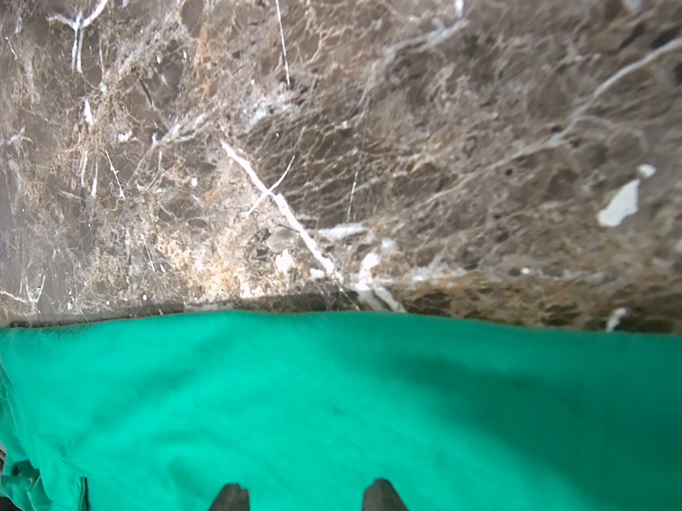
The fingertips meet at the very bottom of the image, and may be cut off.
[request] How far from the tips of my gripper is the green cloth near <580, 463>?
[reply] 78 millimetres
